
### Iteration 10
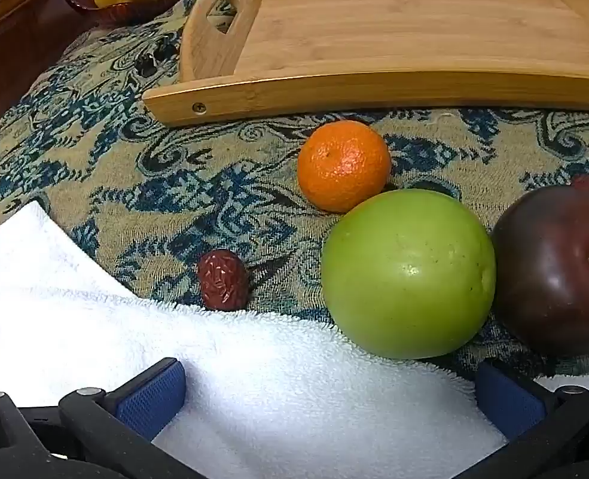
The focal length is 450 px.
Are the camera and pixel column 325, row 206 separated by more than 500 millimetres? no
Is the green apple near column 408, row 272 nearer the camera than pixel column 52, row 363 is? yes
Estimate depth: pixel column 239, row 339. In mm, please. 156
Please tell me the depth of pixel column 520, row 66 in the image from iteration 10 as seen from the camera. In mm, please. 211
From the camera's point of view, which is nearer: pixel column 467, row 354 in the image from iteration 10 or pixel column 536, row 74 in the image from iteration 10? pixel column 467, row 354 in the image from iteration 10

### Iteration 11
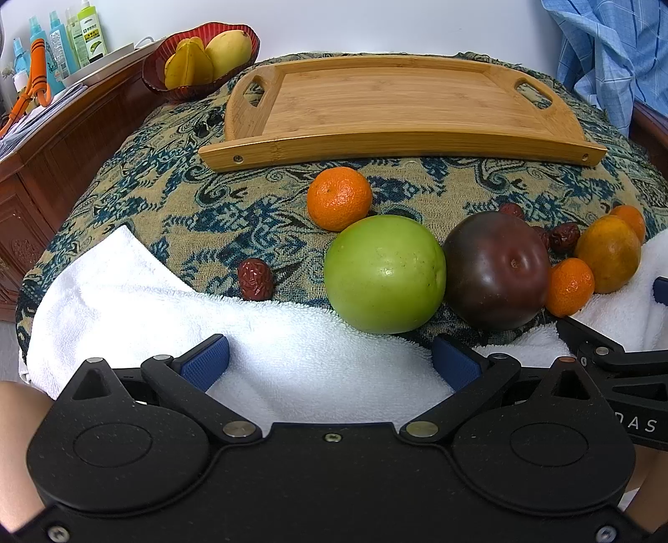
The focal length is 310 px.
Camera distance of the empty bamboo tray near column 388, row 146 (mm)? 226
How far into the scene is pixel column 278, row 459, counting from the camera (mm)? 52

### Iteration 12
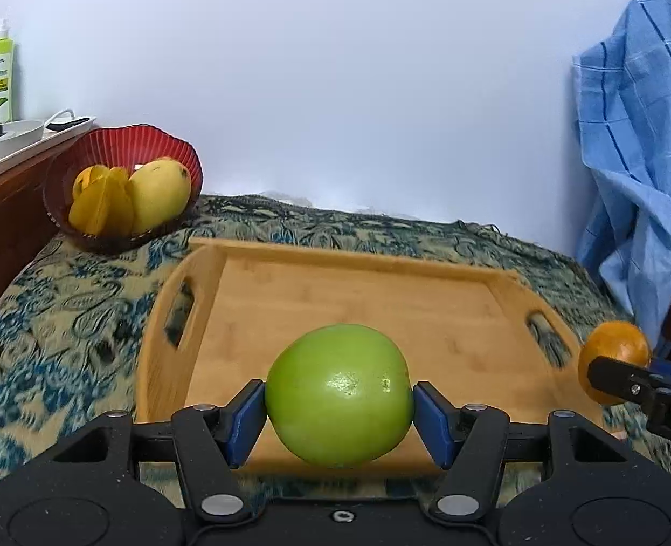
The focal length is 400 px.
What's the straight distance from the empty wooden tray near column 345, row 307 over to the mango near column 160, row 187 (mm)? 253
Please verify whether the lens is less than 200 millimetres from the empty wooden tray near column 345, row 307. no
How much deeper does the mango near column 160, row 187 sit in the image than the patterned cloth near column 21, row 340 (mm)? 143
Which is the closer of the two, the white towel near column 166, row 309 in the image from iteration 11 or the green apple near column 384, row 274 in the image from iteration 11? green apple

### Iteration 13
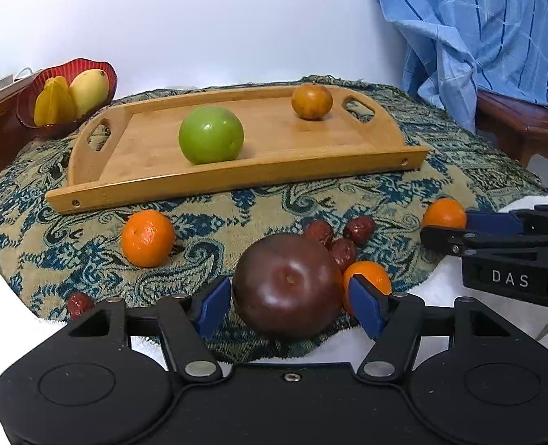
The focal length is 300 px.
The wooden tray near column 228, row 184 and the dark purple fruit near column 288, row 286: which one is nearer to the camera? dark purple fruit
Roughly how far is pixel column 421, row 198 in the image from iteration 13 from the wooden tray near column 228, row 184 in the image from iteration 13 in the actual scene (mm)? 182
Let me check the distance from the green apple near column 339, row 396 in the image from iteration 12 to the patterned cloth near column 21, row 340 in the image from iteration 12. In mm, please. 329

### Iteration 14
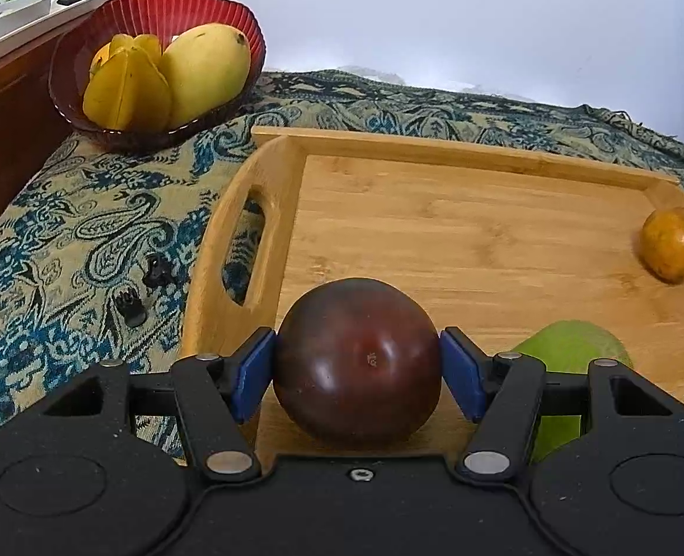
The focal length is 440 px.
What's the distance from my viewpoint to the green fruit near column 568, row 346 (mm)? 142
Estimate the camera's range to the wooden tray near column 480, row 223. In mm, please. 275
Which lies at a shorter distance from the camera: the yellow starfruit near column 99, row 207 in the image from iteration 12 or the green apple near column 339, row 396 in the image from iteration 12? green apple
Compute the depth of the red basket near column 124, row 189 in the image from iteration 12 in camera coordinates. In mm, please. 390
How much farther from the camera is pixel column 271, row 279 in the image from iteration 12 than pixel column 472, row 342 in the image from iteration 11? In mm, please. 246
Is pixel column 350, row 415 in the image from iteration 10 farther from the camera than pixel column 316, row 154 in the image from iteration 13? no
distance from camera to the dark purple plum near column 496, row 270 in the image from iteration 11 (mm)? 133
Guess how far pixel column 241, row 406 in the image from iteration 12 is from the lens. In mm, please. 119
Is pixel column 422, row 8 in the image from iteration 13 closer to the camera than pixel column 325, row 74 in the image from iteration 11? no
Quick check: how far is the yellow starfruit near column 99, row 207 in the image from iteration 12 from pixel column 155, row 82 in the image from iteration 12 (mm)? 339
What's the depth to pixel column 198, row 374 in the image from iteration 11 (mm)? 109
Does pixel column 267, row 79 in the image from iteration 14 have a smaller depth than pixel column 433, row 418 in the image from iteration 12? no
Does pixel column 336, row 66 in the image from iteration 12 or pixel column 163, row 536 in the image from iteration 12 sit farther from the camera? pixel column 336, row 66 in the image from iteration 12
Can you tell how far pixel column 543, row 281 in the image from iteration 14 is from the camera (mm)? 241
